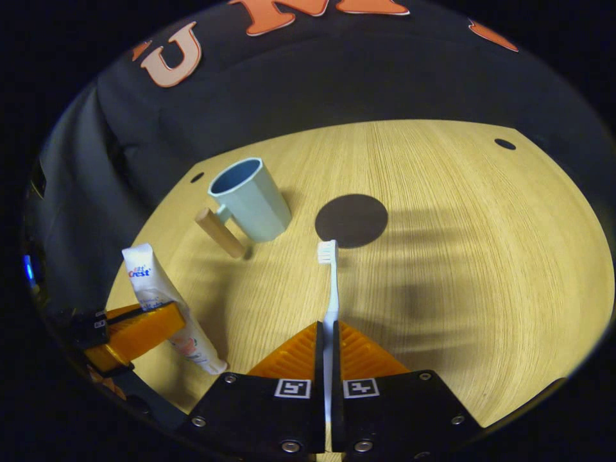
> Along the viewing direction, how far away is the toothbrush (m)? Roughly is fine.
0.19 m
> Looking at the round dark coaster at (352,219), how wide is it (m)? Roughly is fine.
0.09 m
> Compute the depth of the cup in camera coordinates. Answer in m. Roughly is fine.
0.20 m
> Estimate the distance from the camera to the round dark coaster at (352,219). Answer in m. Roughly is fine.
0.26 m
